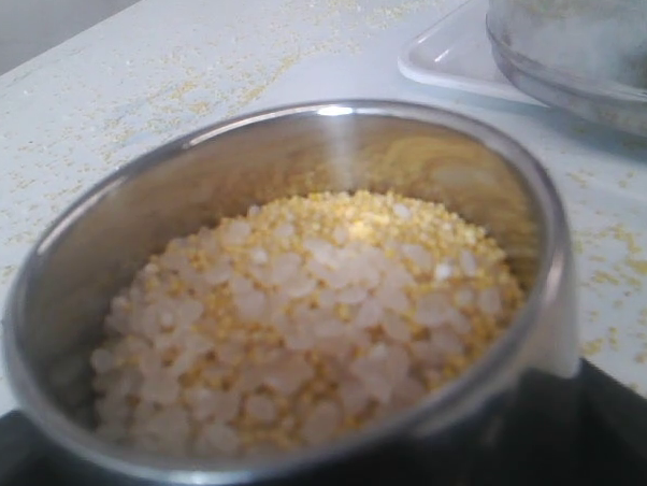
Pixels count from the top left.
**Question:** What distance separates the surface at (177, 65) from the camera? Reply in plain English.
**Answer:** The depth of the surface at (177, 65) is 0.345 metres.

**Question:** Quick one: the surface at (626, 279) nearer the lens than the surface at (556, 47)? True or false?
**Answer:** True.

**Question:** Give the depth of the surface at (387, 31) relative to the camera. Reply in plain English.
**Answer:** Looking through the camera, the surface at (387, 31) is about 0.313 metres away.

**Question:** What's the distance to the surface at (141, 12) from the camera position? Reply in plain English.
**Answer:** The surface at (141, 12) is at a depth of 0.456 metres.

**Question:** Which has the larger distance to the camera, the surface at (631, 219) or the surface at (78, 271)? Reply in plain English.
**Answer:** In terms of distance to the camera, between the surface at (631, 219) and the surface at (78, 271) the larger belongs to the surface at (631, 219).

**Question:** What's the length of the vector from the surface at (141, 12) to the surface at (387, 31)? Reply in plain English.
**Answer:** In the real scene, the surface at (141, 12) and the surface at (387, 31) are separated by 0.255 metres, point to point.

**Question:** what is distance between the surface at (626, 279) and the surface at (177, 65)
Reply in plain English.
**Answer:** As the crow flies, the surface at (626, 279) to the surface at (177, 65) is 0.295 metres.

